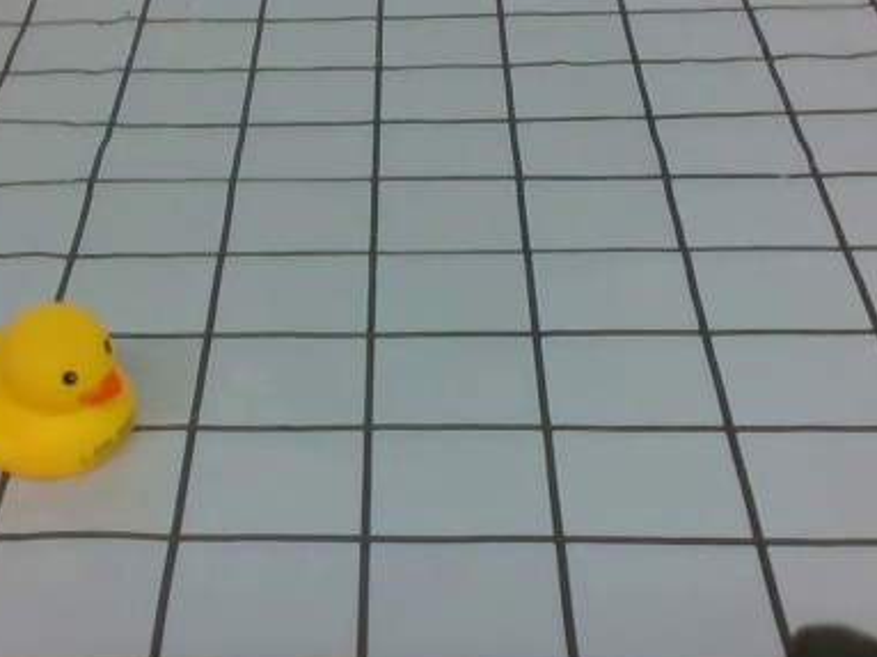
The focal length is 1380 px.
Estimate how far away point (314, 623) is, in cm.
27.5
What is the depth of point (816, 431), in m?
0.312
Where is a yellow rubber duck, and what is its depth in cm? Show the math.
Position in the image: (44, 394)
Opposite edges: (7, 331), (77, 472)
Apparent size = sqrt((77 - 7)^2 + (472 - 331)^2) = 157 px
Real size: about 3.4 cm
Depth = focal length * real size / apparent size = 1380 * 3.4 / 157 = 29.9 cm
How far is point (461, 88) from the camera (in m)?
0.419
